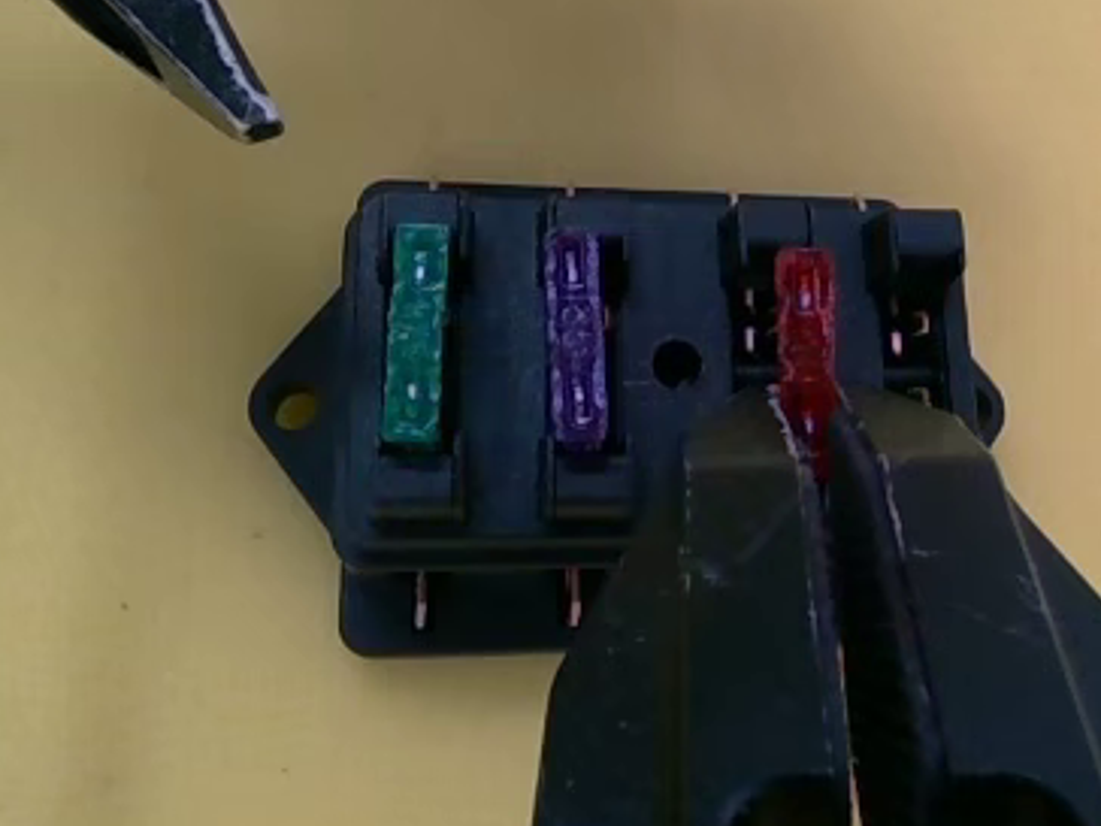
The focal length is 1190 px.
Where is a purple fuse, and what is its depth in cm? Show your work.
Location: (576, 319)
Edges: (572, 230), (581, 448)
Size in pixels = √((581 − 572)² + (448 − 230)²) = 218 px
Physical size ≈ 2.1 cm
Distance from the camera = focal length × physical size / size in pixels = 1190 × 2.1 / 218 = 11.5 cm
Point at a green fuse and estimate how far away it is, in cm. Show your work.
Location: (415, 319)
Edges: (410, 446), (420, 225)
Size in pixels = √((420 − 410)² + (446 − 225)²) = 221 px
Physical size ≈ 2.1 cm
Distance from the camera = focal length × physical size / size in pixels = 1190 × 2.1 / 221 = 11.3 cm
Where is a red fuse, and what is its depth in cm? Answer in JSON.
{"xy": [806, 270], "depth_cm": 11.2}
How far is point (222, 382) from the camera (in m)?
0.126
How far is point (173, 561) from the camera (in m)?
0.120
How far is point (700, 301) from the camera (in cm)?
11.9
